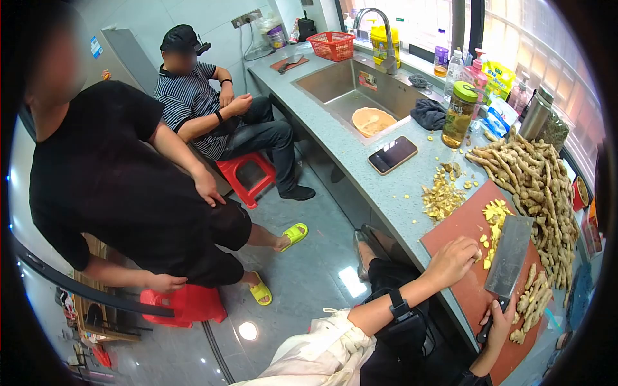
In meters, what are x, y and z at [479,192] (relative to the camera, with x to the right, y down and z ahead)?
(0.450, 0.011, 0.382)

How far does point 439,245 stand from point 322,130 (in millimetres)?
492

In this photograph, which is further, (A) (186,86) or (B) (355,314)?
(A) (186,86)

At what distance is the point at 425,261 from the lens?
14.16 inches

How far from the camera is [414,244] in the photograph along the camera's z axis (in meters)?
0.386

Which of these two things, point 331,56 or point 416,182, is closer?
point 416,182

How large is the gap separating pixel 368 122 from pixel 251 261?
115.8 centimetres

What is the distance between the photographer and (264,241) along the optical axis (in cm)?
113.8

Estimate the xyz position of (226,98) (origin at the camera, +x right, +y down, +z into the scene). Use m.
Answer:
(-0.459, -0.491, 0.932)

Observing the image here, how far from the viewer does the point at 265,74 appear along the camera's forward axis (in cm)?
104.4

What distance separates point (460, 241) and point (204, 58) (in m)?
1.906

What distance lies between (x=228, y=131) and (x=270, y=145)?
0.889ft

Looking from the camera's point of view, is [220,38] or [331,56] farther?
[220,38]

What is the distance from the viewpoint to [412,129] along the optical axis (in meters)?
0.549

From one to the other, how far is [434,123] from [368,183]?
1.012ft

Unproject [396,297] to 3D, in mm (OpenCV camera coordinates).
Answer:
(169, 212, 316)

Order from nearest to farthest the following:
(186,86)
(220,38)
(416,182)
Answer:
(416,182) → (186,86) → (220,38)

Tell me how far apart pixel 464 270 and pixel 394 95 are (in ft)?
2.661

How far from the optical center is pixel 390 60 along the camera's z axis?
0.639 m

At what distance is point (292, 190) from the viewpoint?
1.401 m

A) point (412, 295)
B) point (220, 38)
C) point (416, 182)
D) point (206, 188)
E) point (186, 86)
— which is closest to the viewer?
point (412, 295)

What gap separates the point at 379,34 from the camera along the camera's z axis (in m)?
0.647

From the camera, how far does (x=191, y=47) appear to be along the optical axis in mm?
641
